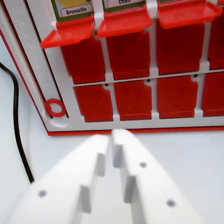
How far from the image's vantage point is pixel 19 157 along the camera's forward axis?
0.639ft

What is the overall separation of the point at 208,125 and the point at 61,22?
0.135m

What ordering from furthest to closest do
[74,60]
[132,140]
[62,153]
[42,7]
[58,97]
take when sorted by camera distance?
[62,153] → [58,97] → [74,60] → [42,7] → [132,140]

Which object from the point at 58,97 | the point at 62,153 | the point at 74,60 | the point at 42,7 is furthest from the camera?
the point at 62,153

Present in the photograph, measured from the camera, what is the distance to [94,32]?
0.132 metres

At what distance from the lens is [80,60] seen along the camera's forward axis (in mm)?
146

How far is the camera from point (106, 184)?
17.8 centimetres

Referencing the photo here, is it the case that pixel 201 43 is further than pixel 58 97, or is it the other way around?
pixel 58 97

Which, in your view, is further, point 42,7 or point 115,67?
point 115,67

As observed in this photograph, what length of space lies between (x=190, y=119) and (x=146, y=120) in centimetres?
3.3

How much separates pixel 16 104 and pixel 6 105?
2.9 cm

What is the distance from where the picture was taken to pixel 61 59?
146 mm

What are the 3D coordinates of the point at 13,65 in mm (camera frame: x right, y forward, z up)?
(-111, 220, 53)

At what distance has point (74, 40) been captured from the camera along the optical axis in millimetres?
106

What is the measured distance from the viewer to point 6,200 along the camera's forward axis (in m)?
0.184

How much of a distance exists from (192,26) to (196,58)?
21 mm

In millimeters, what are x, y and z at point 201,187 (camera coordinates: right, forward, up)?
(69, 168, -60)

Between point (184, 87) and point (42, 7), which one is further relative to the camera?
point (184, 87)

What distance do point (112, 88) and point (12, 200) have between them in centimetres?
14.1

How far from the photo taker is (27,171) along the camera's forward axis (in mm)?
187

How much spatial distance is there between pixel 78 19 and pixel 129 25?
1.62 inches

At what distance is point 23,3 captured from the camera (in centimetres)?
12.5

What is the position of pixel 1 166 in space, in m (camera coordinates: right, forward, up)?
(-0.111, 0.194, -0.055)
